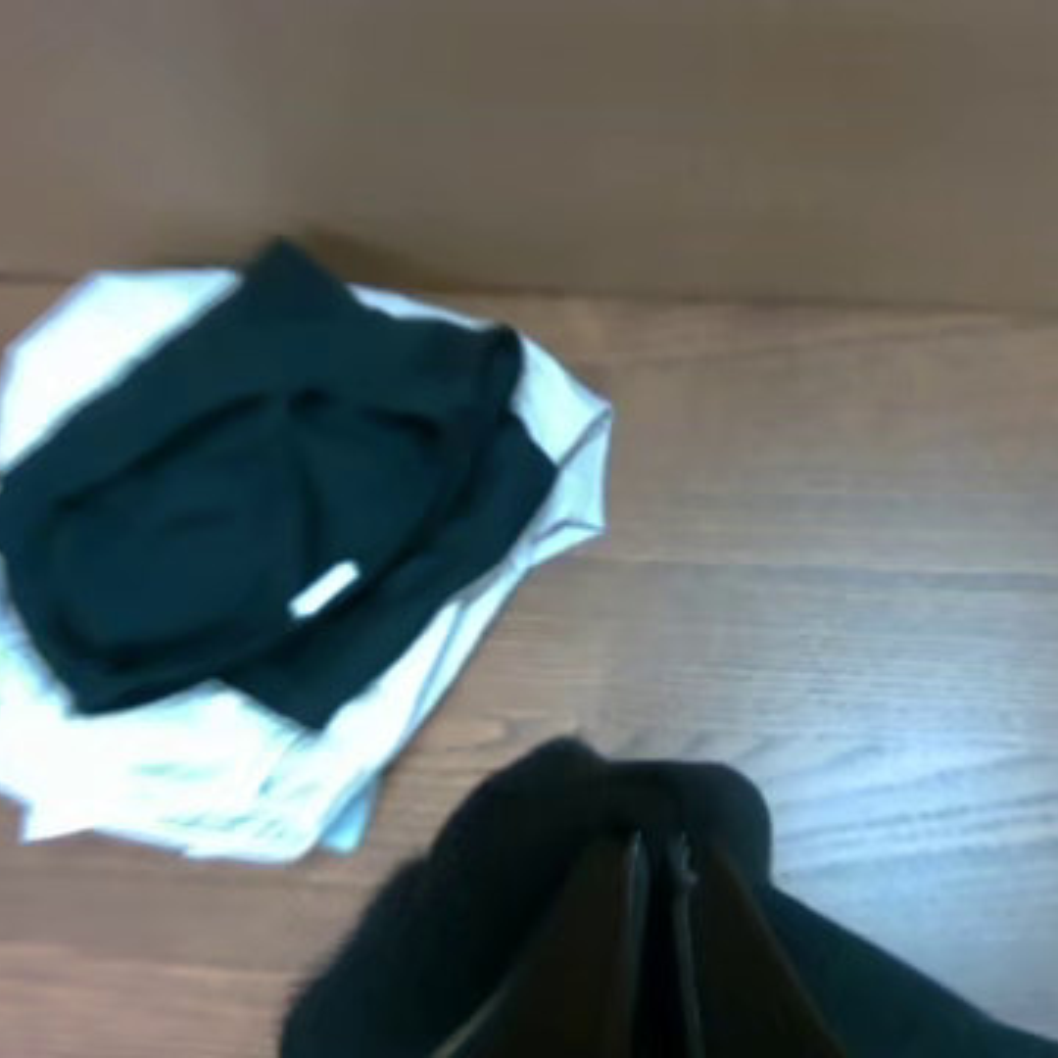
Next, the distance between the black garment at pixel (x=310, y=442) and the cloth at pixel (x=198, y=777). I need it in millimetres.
148
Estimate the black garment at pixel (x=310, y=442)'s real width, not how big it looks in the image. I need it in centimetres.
22.3
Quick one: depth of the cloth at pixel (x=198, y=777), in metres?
0.398
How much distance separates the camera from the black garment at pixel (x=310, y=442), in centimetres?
40.1
